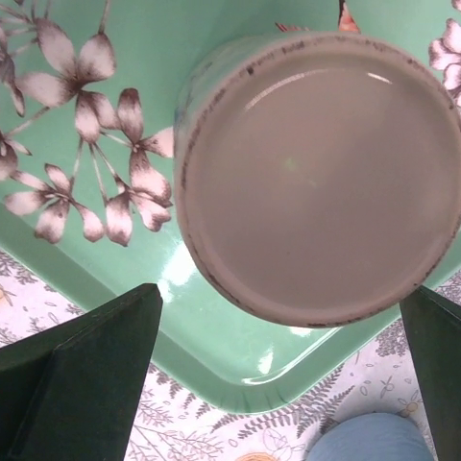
**Please report the left/right offset of the mug seen at x=322, y=158 from the gripper. (in centimetres) Return JSON. Positive means right.**
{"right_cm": 1.0}

**Find the depth of the mug seen at x=322, y=158. (in centimetres) Return JSON.**
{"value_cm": 9.6}

